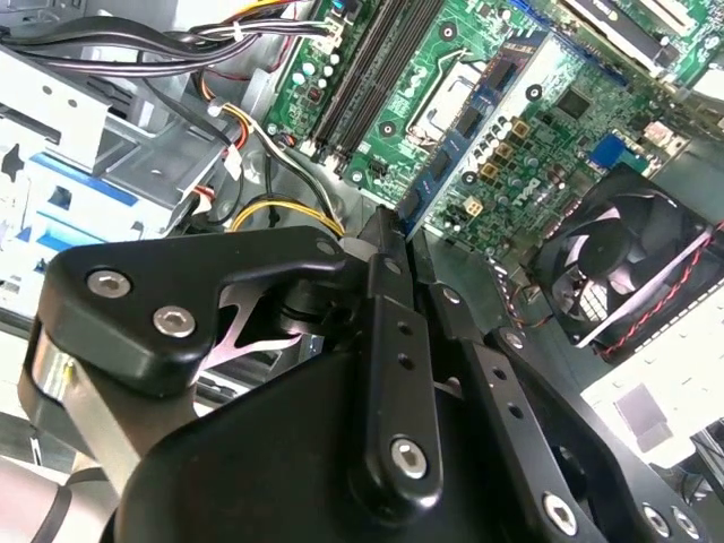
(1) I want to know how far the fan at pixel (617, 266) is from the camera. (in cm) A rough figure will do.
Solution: 26 cm.
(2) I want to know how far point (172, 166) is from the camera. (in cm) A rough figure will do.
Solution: 23 cm.
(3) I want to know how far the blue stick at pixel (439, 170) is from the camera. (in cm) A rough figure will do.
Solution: 16 cm.
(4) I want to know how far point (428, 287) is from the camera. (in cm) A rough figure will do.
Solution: 13 cm.
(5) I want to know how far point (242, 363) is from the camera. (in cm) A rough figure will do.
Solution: 27 cm.
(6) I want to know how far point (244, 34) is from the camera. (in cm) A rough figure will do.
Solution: 25 cm.
